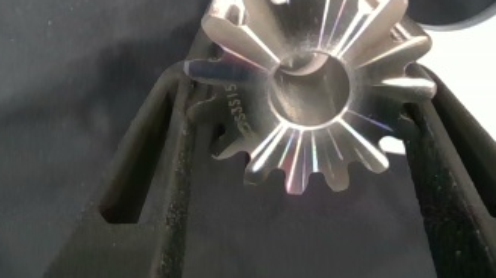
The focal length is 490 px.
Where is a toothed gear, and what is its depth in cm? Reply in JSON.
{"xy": [315, 74], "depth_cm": 10.4}
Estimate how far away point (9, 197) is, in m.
0.185
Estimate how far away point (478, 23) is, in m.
0.151
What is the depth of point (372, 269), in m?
0.197
